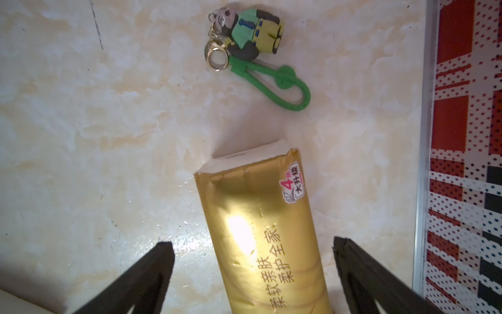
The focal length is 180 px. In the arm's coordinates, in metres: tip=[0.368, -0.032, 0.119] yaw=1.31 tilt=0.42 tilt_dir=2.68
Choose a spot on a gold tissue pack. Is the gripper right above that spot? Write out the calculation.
Gold tissue pack: pixel (258, 217)
Where the gripper would land: (249, 227)
Offset right in the picture ~ 0.006 m
Offset up in the picture ~ 0.007 m
Picture right, in the arm's axes = (cos(yaw), sin(yaw)) = (cos(1.31), sin(1.31)) = (0.258, 0.966)
Picture up, in the arm's axes = (-sin(yaw), cos(yaw)) = (-0.966, 0.258)
Move = offset right * picture right + offset up * picture up = 0.006 * (0.258, 0.966) + 0.007 * (-0.966, 0.258) = (-0.005, 0.008) m
Target = tip + move = (0.368, -0.032) + (-0.005, 0.008) = (0.363, -0.024) m
Length of the move = sqrt((-0.005)**2 + 0.008**2) = 0.009 m
Lined up (within 0.02 m)? 0.009 < 0.02, so yes
